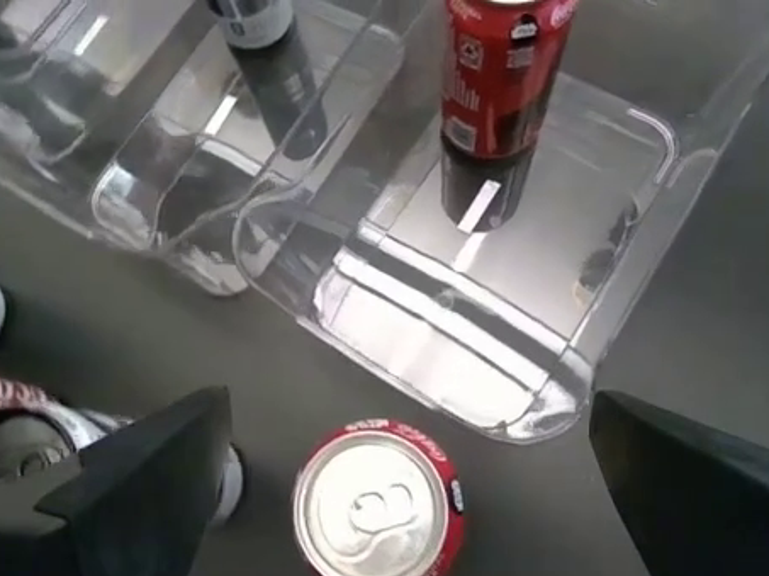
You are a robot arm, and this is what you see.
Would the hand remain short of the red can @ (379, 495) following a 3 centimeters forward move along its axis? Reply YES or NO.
YES.
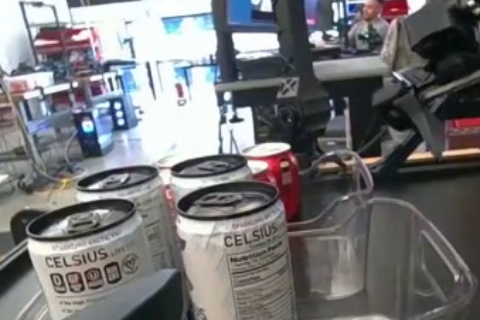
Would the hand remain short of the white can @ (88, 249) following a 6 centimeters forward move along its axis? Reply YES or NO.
YES.
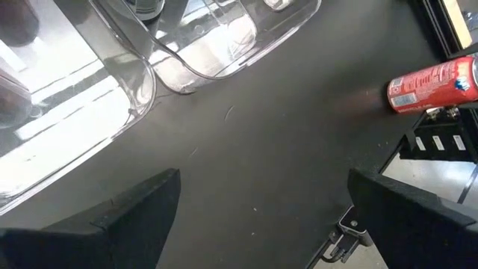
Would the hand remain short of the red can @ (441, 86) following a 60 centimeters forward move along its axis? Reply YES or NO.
NO.
